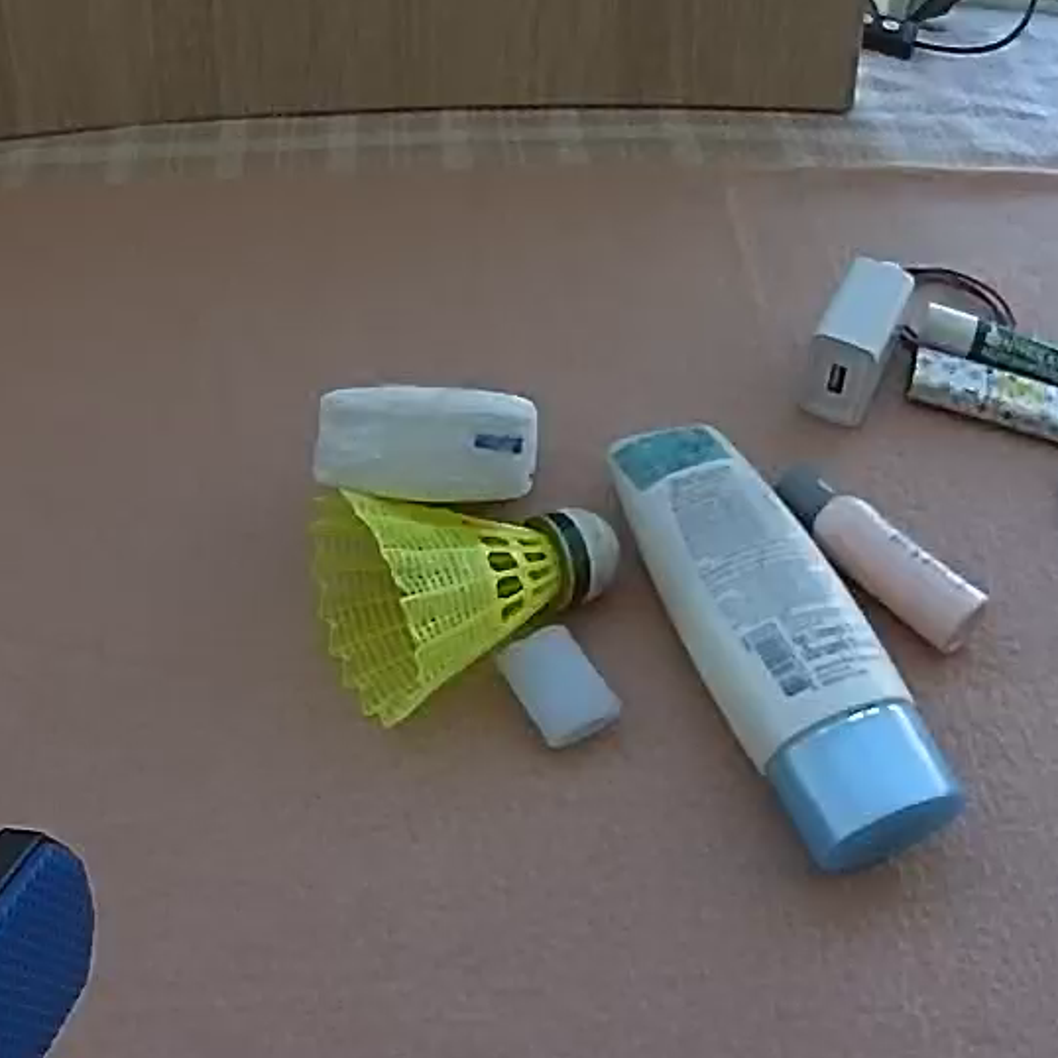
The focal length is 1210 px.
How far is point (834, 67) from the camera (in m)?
0.525
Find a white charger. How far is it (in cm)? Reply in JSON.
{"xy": [856, 341], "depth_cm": 37.4}
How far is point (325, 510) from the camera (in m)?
0.318
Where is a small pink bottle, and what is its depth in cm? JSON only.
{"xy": [885, 557], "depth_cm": 33.8}
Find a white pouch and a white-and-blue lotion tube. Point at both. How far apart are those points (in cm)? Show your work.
White pouch: at (427, 445), depth ≈ 29.8 cm
White-and-blue lotion tube: at (777, 642), depth ≈ 30.4 cm
Gap across the image ≈ 10.1 cm
Depth gap = 30.4 - 29.8 = 0.6 cm
Distance = √(gap across the image² + depth gap²) = √(10.1² + 0.6²) = 10.1 cm
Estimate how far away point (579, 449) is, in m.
0.385
